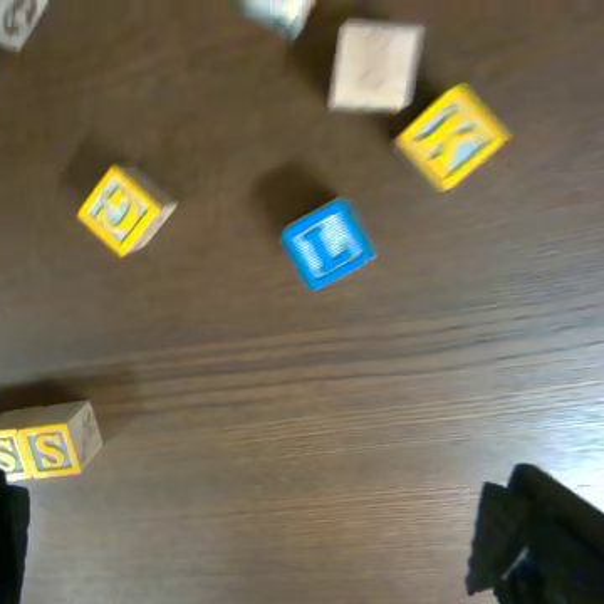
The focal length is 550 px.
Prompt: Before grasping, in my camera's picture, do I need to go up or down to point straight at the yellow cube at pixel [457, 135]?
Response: up

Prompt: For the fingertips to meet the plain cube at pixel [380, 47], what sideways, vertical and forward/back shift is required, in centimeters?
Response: 6.2 cm to the right, 7.3 cm up and 16.8 cm forward

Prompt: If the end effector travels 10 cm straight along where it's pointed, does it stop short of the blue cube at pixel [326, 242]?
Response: yes

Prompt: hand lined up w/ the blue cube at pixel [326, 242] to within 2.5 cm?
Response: no

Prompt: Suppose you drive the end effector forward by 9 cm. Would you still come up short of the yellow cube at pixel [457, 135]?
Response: yes

